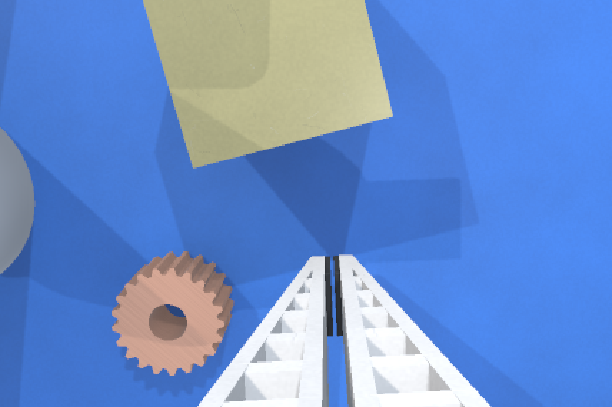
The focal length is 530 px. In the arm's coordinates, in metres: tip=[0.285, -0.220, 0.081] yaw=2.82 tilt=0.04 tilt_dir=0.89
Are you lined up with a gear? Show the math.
Gear: pixel (165, 329)
Going straight down, the gripper lands at: (332, 267)
Offset right in the image ≈ -0.051 m
Offset up in the image ≈ -0.013 m
Image right, in the arm's axes = (cos(yaw), sin(yaw)) = (cos(2.82), sin(2.82)) = (-0.949, 0.316)
Image up, in the arm's axes = (-sin(yaw), cos(yaw)) = (-0.316, -0.949)
Move = offset right * image right + offset up * image up = -0.051 * (-0.949, 0.316) + (-0.013) * (-0.316, -0.949) = (0.053, -0.004) m
New position = tip + move = (0.285, -0.220) + (0.053, -0.004) = (0.338, -0.224) m
Length of the move = sqrt(0.053^2 + (-0.004)^2) = 0.053 m
Lined up (within 0.02 m)? 0.053 >= 0.02, so no
